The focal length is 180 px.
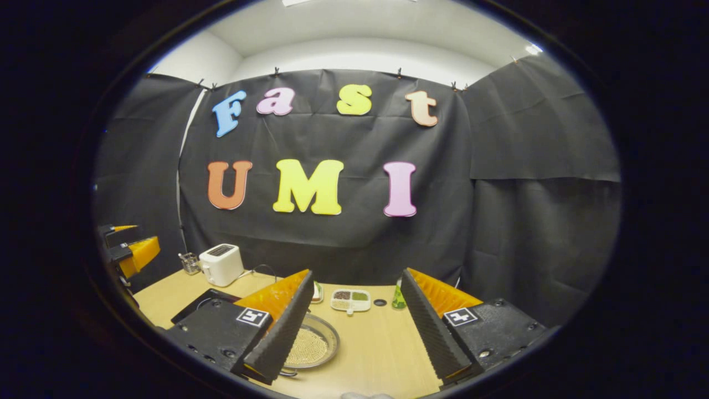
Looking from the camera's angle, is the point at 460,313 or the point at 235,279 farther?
the point at 235,279

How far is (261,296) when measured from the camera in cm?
9.0

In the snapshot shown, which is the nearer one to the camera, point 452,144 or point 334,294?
point 334,294

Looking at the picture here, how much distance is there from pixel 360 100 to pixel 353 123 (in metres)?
0.183

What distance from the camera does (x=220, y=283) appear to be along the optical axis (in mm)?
520

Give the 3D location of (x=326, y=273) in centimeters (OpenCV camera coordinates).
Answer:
(-15.4, 41.1, 85.6)

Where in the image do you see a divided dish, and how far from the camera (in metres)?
[350,300], 0.614 metres

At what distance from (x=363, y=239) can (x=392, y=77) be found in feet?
3.588

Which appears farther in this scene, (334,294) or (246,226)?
(246,226)

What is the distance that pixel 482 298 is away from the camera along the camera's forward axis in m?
0.639

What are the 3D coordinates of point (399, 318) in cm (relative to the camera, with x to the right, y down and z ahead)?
(15.7, 47.3, 51.1)

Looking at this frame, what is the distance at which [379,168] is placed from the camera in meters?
0.847

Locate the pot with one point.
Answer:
[310, 345]

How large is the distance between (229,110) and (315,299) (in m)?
1.195

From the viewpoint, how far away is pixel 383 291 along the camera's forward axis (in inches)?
28.14

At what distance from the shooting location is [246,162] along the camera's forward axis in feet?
2.507

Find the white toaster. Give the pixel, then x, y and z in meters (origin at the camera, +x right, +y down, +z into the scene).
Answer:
(221, 265), at (-0.568, 0.294, 0.554)

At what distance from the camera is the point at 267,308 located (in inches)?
3.03

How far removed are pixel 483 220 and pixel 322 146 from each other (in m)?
0.942

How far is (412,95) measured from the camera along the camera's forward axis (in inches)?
32.16
